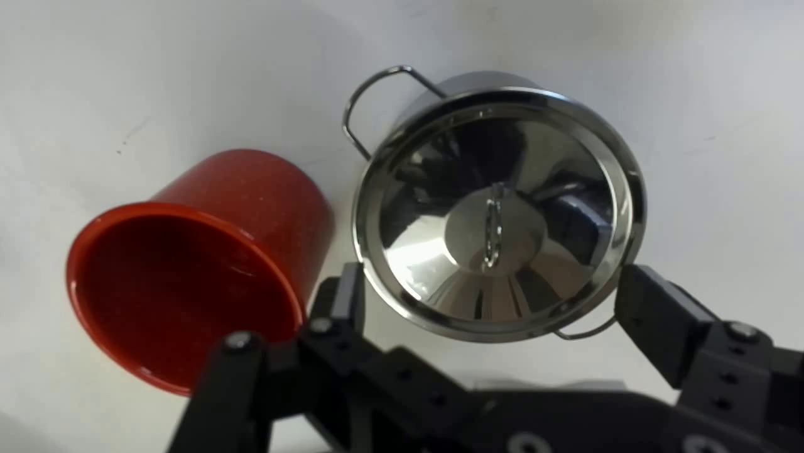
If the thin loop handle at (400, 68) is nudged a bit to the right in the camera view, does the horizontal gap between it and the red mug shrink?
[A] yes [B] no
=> [B] no
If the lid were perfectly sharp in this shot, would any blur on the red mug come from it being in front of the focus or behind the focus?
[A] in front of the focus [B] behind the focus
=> [B] behind the focus
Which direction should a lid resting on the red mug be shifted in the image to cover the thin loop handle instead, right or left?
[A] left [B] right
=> [B] right
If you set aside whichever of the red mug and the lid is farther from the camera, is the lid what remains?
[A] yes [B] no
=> [A] yes
